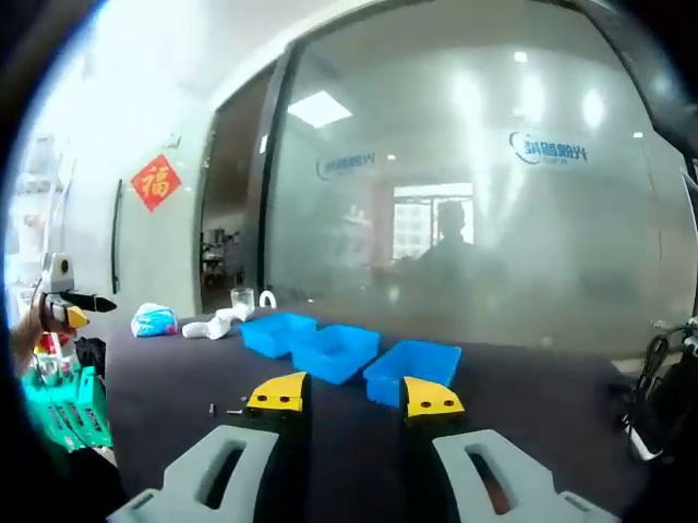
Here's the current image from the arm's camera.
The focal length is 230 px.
Q: In terms of distance from the camera, by what margin does the point at (230, 117) exceed the point at (483, 286) in mm?
A: 720
Q: How far away from the viewer does the point at (436, 357) sit in mm?
A: 394
Q: What is the depth separation between the point at (545, 280) and the point at (406, 233), the farther of the two in mm?
A: 190
Q: The point at (244, 129) vs the point at (321, 97): is the first one nearer the camera?
A: no
Q: How much distance lies between the point at (545, 280) and the point at (406, 233), point to point in mm?
A: 416
Q: If you measured straight from the point at (244, 129) to the point at (483, 286) with a ruler, what would you get in mm?
A: 1555
Q: So how far is the point at (321, 97) from the point at (436, 357) in mm?
A: 1024
